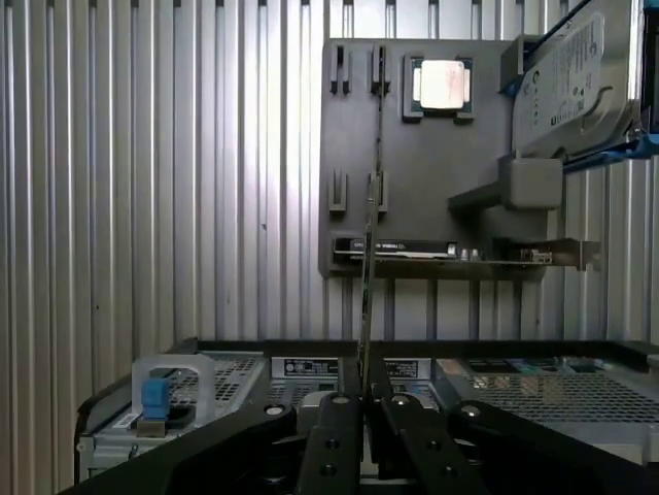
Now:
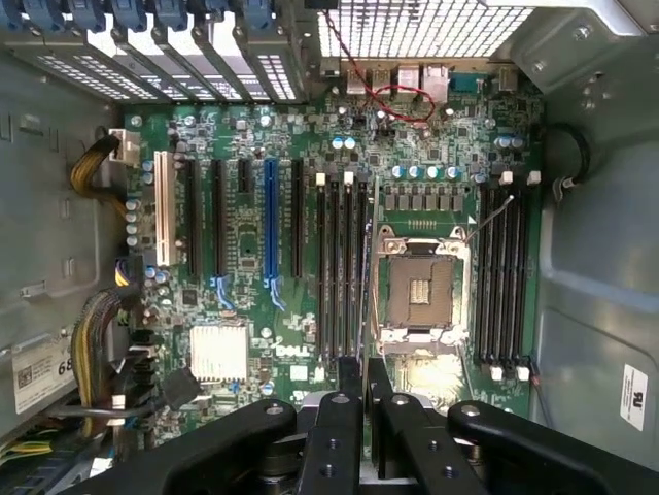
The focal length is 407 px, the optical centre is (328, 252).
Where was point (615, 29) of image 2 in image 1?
out of view
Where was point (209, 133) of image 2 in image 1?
hidden
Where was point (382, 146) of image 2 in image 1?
hidden
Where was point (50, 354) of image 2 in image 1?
out of view
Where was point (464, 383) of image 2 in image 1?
out of view
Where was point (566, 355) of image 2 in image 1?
out of view
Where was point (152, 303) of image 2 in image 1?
out of view
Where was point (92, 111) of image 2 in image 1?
hidden
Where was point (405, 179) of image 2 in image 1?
hidden
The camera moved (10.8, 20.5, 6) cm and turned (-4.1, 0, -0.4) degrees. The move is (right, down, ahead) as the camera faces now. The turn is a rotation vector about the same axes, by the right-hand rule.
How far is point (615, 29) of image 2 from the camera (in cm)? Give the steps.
Match in image 1: out of view, so can't triangulate
Depth by eye ≈ 17.2 cm
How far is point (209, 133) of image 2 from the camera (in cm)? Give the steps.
Match in image 1: hidden, so can't triangulate
Depth by eye ≈ 31.2 cm
